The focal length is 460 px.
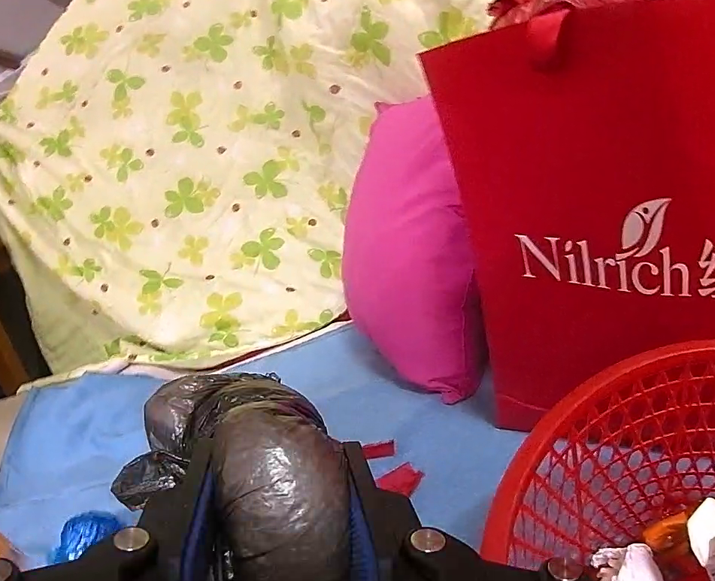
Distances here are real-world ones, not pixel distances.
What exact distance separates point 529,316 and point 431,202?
184 mm

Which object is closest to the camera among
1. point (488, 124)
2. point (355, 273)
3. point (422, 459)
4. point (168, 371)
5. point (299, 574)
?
point (299, 574)

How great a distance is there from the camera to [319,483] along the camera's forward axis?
10.1 centimetres

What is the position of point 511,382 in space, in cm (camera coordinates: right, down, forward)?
(13.5, 7.5, 37.8)

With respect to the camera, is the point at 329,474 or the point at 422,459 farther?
the point at 422,459

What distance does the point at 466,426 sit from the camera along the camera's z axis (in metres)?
0.436

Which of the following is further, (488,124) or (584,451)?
(488,124)

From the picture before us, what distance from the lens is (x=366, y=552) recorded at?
0.082 m

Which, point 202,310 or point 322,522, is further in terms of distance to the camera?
point 202,310

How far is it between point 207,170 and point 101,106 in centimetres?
34.0

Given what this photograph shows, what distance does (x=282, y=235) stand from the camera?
100.5 centimetres

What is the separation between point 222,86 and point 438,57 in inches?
33.76

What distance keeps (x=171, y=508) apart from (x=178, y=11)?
1207 mm

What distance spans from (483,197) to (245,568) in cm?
28.8

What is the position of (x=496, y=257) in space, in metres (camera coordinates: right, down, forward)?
(0.104, -0.025, 0.334)

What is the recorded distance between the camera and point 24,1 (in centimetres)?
219.7

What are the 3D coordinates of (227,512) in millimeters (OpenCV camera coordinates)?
(-29, 51, 94)

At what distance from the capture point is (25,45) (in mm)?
2802

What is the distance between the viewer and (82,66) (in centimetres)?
94.6

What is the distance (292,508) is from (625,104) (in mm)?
248

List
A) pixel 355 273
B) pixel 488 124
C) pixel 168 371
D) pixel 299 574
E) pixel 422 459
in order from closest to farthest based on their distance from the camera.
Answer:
1. pixel 299 574
2. pixel 488 124
3. pixel 422 459
4. pixel 355 273
5. pixel 168 371

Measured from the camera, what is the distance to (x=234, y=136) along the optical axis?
1.012m

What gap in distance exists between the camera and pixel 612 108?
21.3 centimetres
